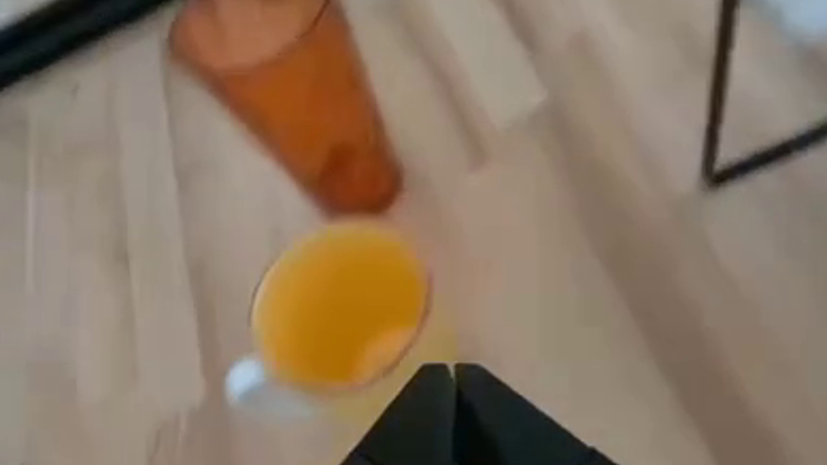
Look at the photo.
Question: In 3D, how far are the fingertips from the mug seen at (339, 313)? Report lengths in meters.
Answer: I estimate 0.227 meters.

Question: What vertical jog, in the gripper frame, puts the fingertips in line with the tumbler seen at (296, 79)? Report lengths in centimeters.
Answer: It's 2.5 centimeters up in the gripper's frame.

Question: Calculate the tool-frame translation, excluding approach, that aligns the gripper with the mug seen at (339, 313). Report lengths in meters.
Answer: Move 0.037 meters left and 0.080 meters down.

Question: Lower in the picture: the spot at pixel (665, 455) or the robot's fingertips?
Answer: The spot at pixel (665, 455) is lower in the picture.

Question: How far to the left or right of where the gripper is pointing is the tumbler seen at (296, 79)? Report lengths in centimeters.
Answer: I'd say 5.8 centimeters left.

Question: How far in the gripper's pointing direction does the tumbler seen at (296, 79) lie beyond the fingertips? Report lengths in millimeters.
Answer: Approximately 253 millimeters.

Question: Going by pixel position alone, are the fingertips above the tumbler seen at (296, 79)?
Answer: No.

